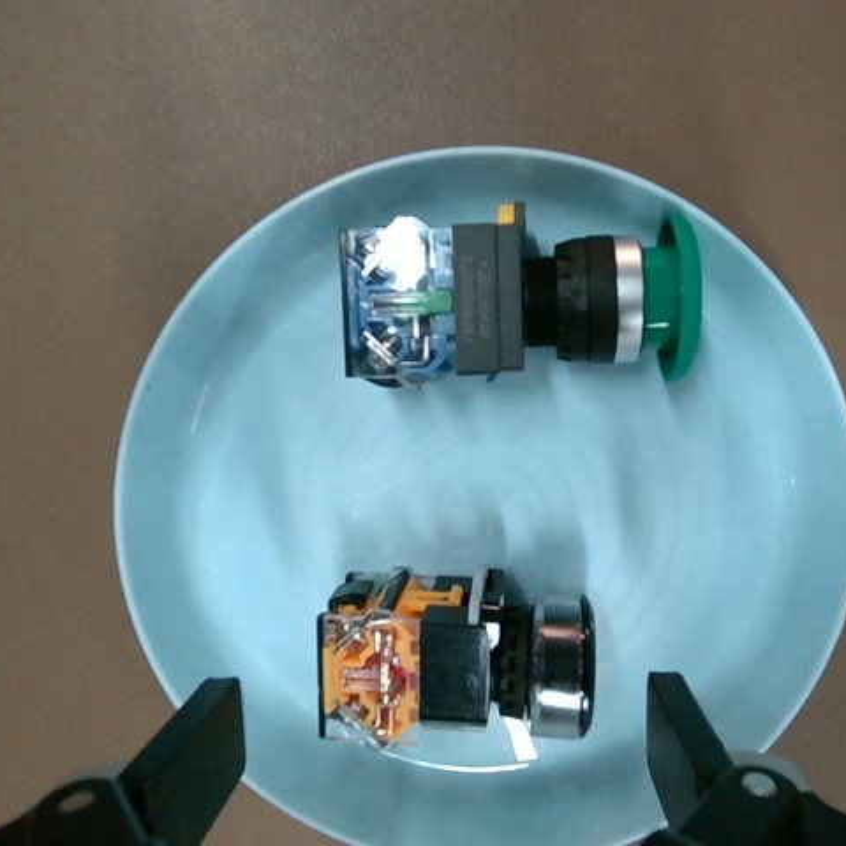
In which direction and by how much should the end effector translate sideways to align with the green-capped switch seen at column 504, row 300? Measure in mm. Right 13 mm.
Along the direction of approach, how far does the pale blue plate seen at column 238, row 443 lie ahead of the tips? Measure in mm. 24 mm.
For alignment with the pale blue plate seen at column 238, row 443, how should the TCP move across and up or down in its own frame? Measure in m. Left 0.06 m, then up 0.06 m.
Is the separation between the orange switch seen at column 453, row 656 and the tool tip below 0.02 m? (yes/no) Yes.
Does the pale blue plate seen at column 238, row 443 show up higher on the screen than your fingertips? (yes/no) Yes.
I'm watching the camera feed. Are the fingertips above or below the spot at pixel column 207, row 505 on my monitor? Below.
